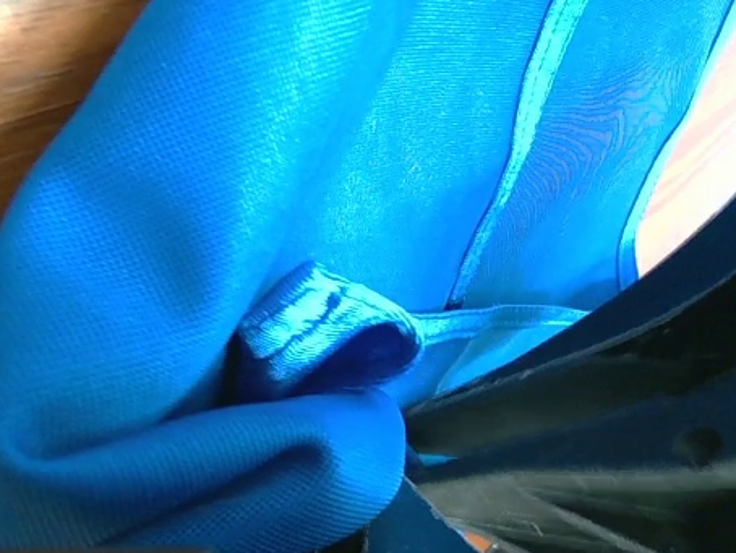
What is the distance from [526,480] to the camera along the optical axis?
13.4cm

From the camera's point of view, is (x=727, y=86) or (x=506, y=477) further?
(x=727, y=86)

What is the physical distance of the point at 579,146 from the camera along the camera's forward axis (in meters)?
0.189

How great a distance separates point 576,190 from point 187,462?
0.167 m

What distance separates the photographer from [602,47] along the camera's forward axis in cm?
16.6

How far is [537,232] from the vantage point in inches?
7.74

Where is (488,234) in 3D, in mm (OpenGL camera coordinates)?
(32, 11, -168)

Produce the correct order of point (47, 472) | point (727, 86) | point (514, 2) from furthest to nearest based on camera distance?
1. point (727, 86)
2. point (514, 2)
3. point (47, 472)

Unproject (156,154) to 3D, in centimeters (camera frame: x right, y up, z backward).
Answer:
(-2.2, 1.3, -6.8)

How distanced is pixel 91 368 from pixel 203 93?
0.032 m

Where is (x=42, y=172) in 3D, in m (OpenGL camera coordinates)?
(-0.033, 0.010, -0.066)

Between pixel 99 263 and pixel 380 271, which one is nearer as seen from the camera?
pixel 99 263

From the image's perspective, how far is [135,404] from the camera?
72 millimetres

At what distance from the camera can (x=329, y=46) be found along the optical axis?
7.8 cm

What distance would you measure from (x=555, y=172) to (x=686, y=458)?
94 mm

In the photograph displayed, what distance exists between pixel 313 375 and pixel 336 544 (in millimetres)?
29

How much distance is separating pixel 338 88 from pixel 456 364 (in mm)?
121

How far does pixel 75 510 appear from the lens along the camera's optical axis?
6.8cm

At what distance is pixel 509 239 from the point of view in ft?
0.595

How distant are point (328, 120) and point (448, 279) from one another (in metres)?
0.085

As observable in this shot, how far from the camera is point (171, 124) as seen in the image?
0.222ft

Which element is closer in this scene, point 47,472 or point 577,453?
point 47,472

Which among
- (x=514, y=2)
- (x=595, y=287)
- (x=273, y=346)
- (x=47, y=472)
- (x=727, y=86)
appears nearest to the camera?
(x=47, y=472)
